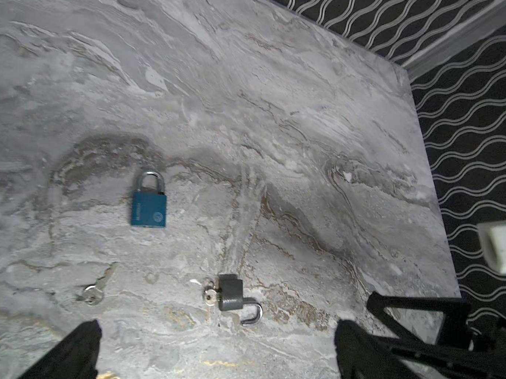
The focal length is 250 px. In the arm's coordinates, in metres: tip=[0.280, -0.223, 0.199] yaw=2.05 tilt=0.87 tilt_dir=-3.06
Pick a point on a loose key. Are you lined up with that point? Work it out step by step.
Loose key: pixel (97, 290)
Spot straight below the gripper: (140, 303)
Gap right in the image ≈ -0.041 m
Gap up in the image ≈ 0.014 m
Image right, in the arm's axes = (cos(yaw), sin(yaw)) = (cos(2.05), sin(2.05)) = (-0.461, 0.887)
Image up, in the arm's axes = (-sin(yaw), cos(yaw)) = (-0.887, -0.461)
Move = gap right × image right + gap up × image up = -0.041 × (-0.461, 0.887) + 0.014 × (-0.887, -0.461) = (0.006, -0.043) m
Goal = tip + move = (0.280, -0.223) + (0.006, -0.043) = (0.286, -0.266) m
Length of the move = √(0.006² + (-0.043)²) = 0.043 m
Lined up (within 0.02 m)? 0.043 ≥ 0.02, so no
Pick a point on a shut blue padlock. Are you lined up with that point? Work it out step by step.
Shut blue padlock: pixel (149, 210)
Spot straight below the gripper: (140, 303)
Gap right in the image ≈ -0.002 m
Gap up in the image ≈ 0.090 m
Image right, in the arm's axes = (cos(yaw), sin(yaw)) = (cos(2.05), sin(2.05)) = (-0.461, 0.887)
Image up, in the arm's axes = (-sin(yaw), cos(yaw)) = (-0.887, -0.461)
Move = gap right × image right + gap up × image up = -0.002 × (-0.461, 0.887) + 0.090 × (-0.887, -0.461) = (-0.079, -0.043) m
Goal = tip + move = (0.280, -0.223) + (-0.079, -0.043) = (0.201, -0.266) m
Length of the move = √((-0.079)² + (-0.043)²) = 0.090 m
Lined up (within 0.02 m)? 0.090 ≥ 0.02, so no
